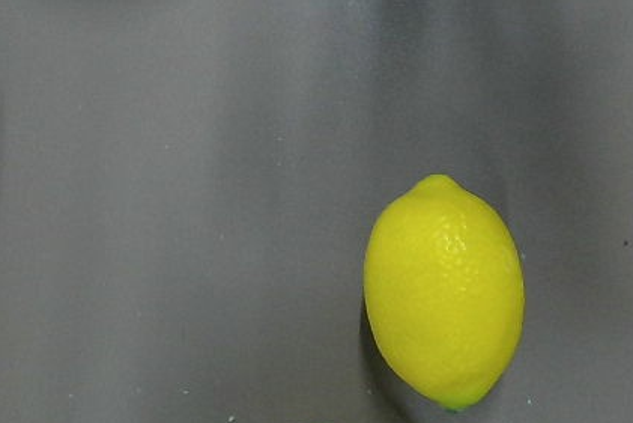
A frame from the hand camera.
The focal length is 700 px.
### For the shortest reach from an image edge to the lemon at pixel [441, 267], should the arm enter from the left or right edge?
Right.

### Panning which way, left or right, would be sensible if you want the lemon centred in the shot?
Right.

